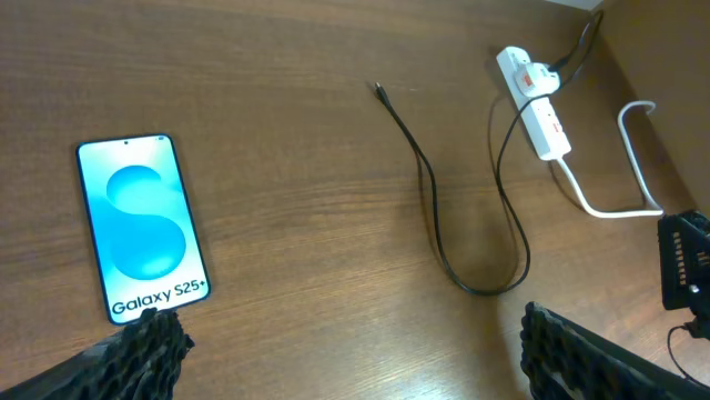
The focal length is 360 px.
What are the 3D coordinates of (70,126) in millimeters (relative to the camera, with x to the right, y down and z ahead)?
(-252, -66, 315)

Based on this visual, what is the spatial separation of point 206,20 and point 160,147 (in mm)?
178

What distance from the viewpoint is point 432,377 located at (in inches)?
14.65

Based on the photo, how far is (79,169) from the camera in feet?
0.993

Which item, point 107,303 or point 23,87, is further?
point 23,87

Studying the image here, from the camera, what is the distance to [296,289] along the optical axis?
0.347 m

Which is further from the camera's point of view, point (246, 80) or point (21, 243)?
point (246, 80)

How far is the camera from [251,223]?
1.151ft

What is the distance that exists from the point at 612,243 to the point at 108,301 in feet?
2.247

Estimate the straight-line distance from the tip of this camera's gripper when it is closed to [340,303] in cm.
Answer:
27.3

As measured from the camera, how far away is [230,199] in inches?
13.82

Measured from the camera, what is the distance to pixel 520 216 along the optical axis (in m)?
0.515

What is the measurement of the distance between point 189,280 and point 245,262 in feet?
0.167

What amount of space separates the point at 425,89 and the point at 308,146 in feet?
0.717

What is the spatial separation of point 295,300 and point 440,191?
0.235m

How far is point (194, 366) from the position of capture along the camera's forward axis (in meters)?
0.290

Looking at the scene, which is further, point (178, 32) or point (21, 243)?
point (178, 32)

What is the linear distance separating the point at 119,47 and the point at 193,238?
0.702 ft

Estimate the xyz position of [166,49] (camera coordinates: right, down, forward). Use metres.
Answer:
(-0.200, -0.160, 0.379)

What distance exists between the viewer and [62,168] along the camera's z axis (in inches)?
11.86

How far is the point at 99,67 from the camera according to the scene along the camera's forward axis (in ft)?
1.127

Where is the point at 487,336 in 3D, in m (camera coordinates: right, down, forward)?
(0.154, 0.158, 0.418)

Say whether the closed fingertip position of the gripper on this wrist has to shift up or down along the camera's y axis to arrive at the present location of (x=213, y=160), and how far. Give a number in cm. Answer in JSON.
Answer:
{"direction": "up", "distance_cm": 7.4}

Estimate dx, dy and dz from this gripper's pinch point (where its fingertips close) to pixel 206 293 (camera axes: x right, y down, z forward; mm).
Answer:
(-126, 46, 211)

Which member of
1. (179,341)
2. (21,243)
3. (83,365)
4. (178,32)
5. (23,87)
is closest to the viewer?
(83,365)

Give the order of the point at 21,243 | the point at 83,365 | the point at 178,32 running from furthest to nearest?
the point at 178,32
the point at 21,243
the point at 83,365

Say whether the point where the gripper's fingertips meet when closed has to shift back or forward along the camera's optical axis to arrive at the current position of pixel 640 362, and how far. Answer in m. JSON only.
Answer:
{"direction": "back", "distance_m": 0.031}
